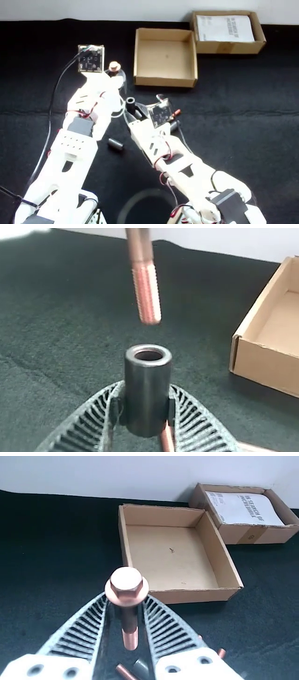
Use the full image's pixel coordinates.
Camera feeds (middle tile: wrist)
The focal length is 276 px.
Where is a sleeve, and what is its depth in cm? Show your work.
Location: (148, 388)
Endpoints: (143, 436), (149, 343)
Span in pixels = √((149 − 143)² + (436 − 343)²) = 93 px
Physical span ≈ 4.0 cm
Depth = focal length × physical span ÷ span in pixels = 276 × 4.0 ÷ 93 = 11.9 cm
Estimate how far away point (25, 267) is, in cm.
45.4
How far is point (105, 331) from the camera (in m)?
0.30
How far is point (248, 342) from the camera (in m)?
0.20
